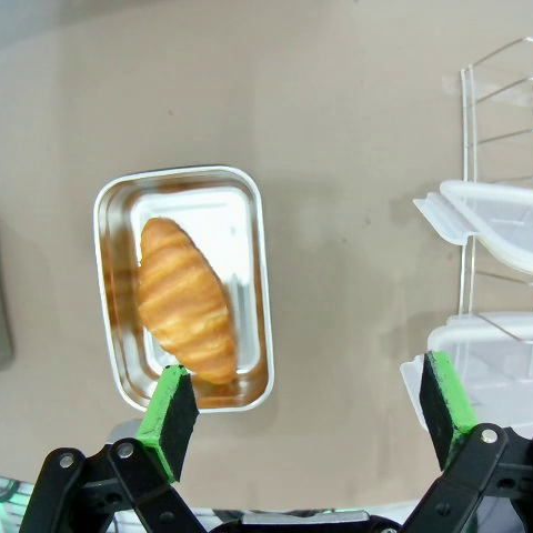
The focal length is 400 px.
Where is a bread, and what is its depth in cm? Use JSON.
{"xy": [184, 311], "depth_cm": 29.6}
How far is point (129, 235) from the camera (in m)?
0.321
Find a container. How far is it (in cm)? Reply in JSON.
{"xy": [212, 200], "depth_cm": 32.7}
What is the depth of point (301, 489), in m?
0.373
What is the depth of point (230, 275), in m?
0.337
